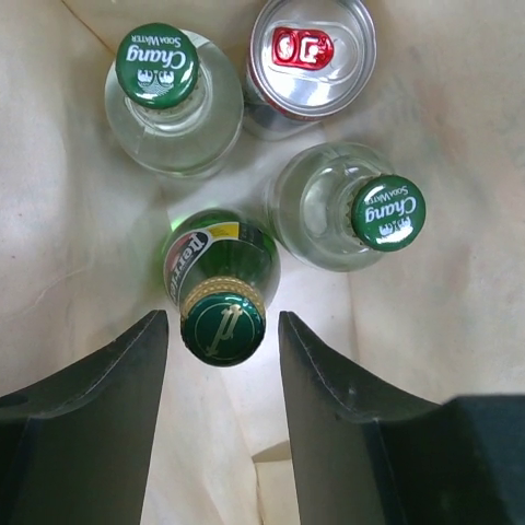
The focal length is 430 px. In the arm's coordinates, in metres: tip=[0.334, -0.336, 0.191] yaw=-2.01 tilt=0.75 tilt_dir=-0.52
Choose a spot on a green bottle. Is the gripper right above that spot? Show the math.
Green bottle: pixel (216, 257)
Going straight down, the gripper lands at: (221, 321)
Error right in the picture ≈ -0.002 m
Error up in the picture ≈ 0.018 m
Picture right, in the arm's axes = (cos(yaw), sin(yaw)) = (cos(-2.01), sin(-2.01)) = (-0.425, -0.905)
Picture up, in the arm's axes = (-sin(yaw), cos(yaw)) = (0.905, -0.425)
Move = error right × picture right + error up × picture up = -0.002 × (-0.425, -0.905) + 0.018 × (0.905, -0.425) = (0.017, -0.006) m
Goal = tip + move = (0.334, -0.336) + (0.017, -0.006) = (0.351, -0.342) m
Distance to move = √(0.017² + (-0.006)²) = 0.018 m
Lined up (within 0.02 m)? 0.018 < 0.02, so yes
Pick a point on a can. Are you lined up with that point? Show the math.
Can: pixel (308, 55)
Going straight down, the gripper lands at: (221, 321)
Error right in the picture ≈ 0.037 m
Error up in the picture ≈ 0.100 m
Picture right, in the arm's axes = (cos(yaw), sin(yaw)) = (cos(-2.01), sin(-2.01)) = (-0.425, -0.905)
Picture up, in the arm's axes = (-sin(yaw), cos(yaw)) = (0.905, -0.425)
Move = error right × picture right + error up × picture up = 0.037 × (-0.425, -0.905) + 0.100 × (0.905, -0.425) = (0.075, -0.076) m
Goal = tip + move = (0.334, -0.336) + (0.075, -0.076) = (0.409, -0.412) m
Distance to move = √(0.075² + (-0.076)²) = 0.107 m
Lined up (within 0.02 m)? 0.107 ≥ 0.02, so no
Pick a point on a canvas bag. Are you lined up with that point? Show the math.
Canvas bag: pixel (8, 219)
Going straight down, the gripper lands at: (221, 321)
Error right in the picture ≈ -0.057 m
Error up in the picture ≈ 0.036 m
Picture right, in the arm's axes = (cos(yaw), sin(yaw)) = (cos(-2.01), sin(-2.01)) = (-0.425, -0.905)
Picture up, in the arm's axes = (-sin(yaw), cos(yaw)) = (0.905, -0.425)
Move = error right × picture right + error up × picture up = -0.057 × (-0.425, -0.905) + 0.036 × (0.905, -0.425) = (0.057, 0.036) m
Goal = tip + move = (0.334, -0.336) + (0.057, 0.036) = (0.391, -0.300) m
Distance to move = √(0.057² + 0.036²) = 0.067 m
Lined up (within 0.02 m)? 0.067 ≥ 0.02, so no
